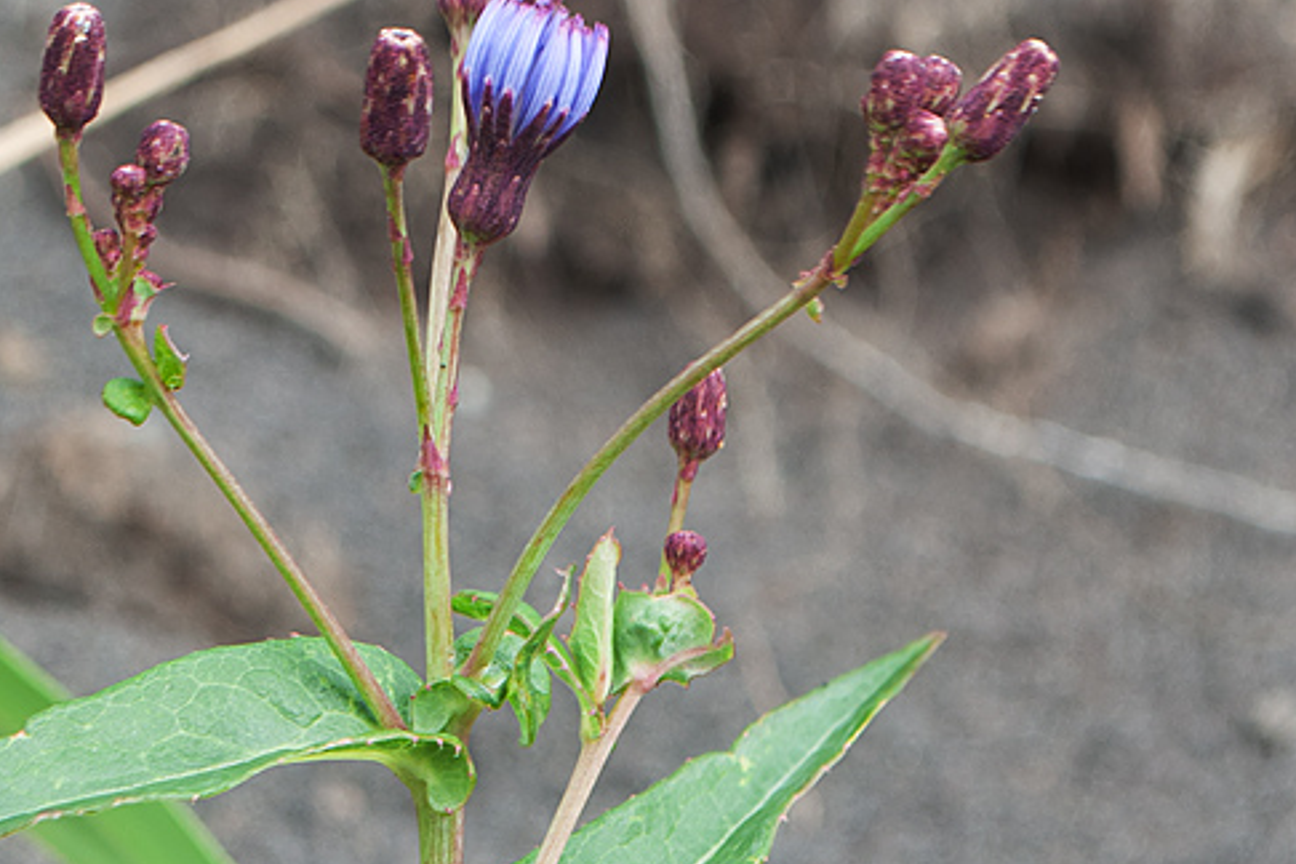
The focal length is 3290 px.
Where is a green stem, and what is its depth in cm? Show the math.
Position in the image: (622, 441)
Endpoints: (462, 665), (820, 265)
Apparent size = sqrt((820 - 462)^2 + (665 - 265)^2) = 537 px
Actual size: about 4.0 cm
Distance from the camera = focal length * actual size / apparent size = 3290 * 4.0 / 537 = 24.5 cm
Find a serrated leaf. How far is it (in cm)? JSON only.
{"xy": [102, 769], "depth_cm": 24.3}
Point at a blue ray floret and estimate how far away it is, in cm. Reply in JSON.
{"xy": [521, 105], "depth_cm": 24.9}
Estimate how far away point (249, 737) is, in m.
0.25
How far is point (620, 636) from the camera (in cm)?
26.0
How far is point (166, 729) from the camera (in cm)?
24.6
